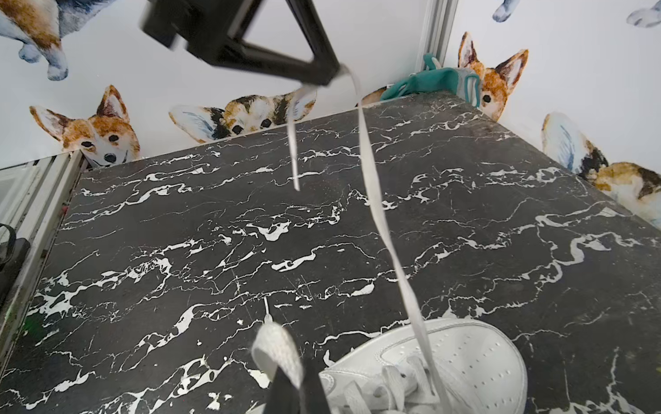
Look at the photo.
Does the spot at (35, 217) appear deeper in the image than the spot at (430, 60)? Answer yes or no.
No
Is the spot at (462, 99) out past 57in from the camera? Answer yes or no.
No
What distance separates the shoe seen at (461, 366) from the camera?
8.6in
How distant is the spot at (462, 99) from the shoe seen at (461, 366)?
20.3in
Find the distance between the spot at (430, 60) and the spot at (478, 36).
3.6in
